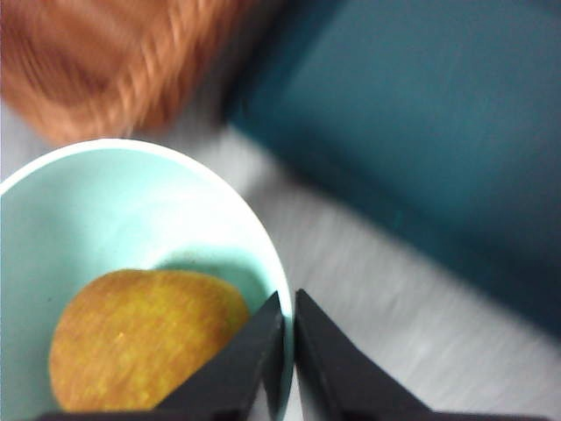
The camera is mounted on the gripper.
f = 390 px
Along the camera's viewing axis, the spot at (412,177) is 21 centimetres out.
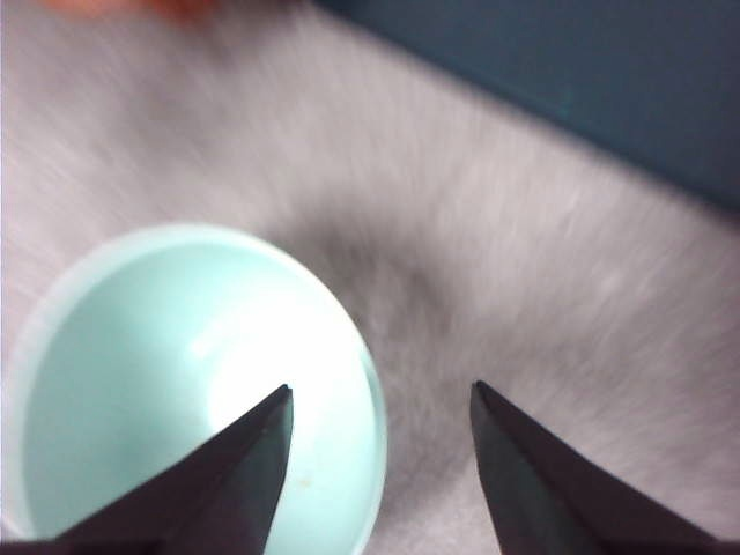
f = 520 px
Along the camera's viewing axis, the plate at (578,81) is 19 centimetres out.
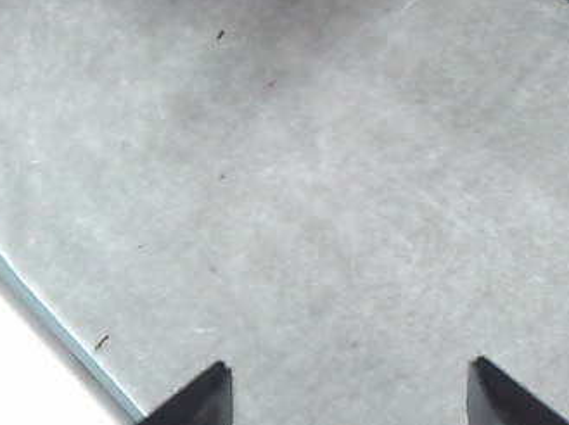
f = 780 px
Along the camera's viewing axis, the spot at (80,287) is 37 centimetres out.
